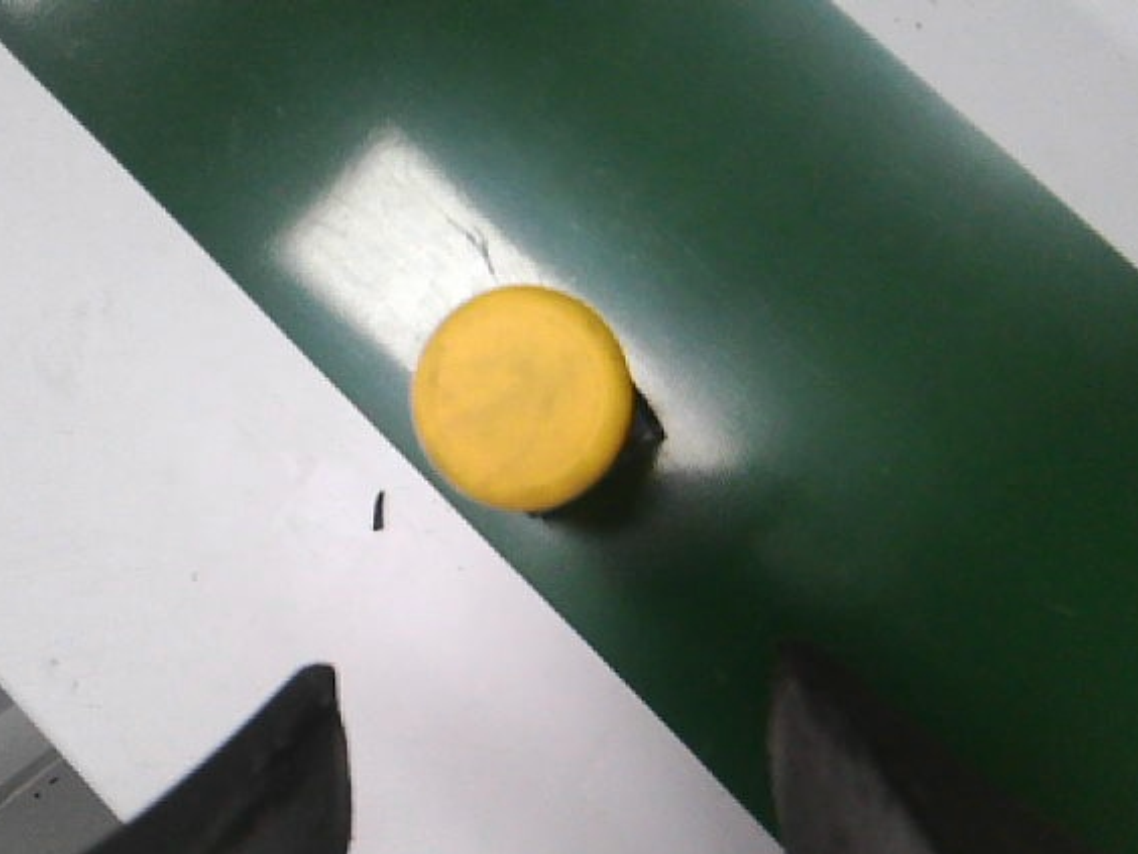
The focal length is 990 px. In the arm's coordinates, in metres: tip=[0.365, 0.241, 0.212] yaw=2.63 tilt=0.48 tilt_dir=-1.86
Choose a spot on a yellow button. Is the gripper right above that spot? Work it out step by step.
Yellow button: pixel (521, 388)
Spot straight below the gripper: (627, 647)
Error right in the image ≈ -0.006 m
Error up in the image ≈ 0.040 m
Image right, in the arm's axes = (cos(yaw), sin(yaw)) = (cos(2.63), sin(2.63)) = (-0.872, 0.490)
Image up, in the arm's axes = (-sin(yaw), cos(yaw)) = (-0.490, -0.872)
Move = error right × image right + error up × image up = -0.006 × (-0.872, 0.490) + 0.040 × (-0.490, -0.872) = (-0.014, -0.038) m
Target = tip + move = (0.365, 0.241) + (-0.014, -0.038) = (0.351, 0.203) m
Distance to move = √((-0.014)² + (-0.038)²) = 0.040 m
Lined up (within 0.02 m)? 0.040 ≥ 0.02, so no
